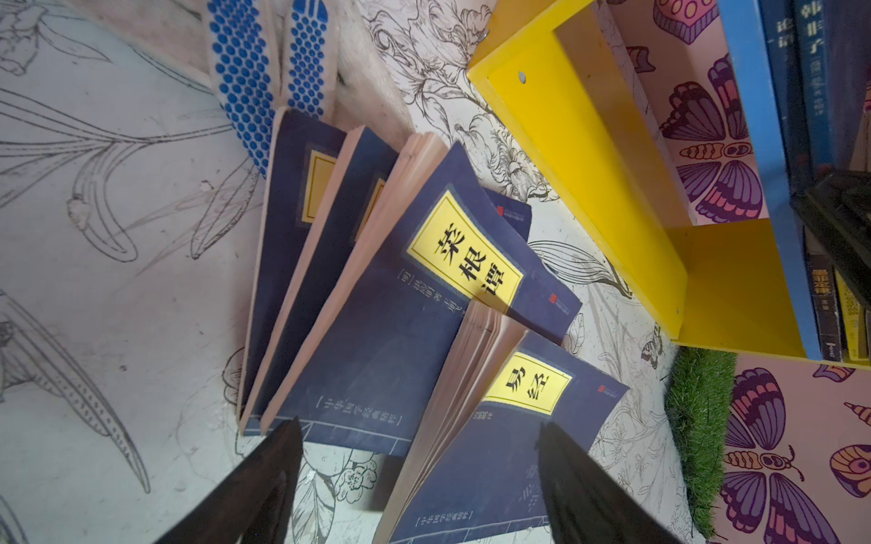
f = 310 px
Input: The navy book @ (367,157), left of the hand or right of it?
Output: left
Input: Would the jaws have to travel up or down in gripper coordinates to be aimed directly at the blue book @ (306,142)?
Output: up
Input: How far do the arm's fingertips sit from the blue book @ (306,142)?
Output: 11.9 cm
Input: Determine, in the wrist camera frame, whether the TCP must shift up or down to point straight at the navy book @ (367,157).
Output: up
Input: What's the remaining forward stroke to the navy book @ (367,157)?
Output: 8.0 cm
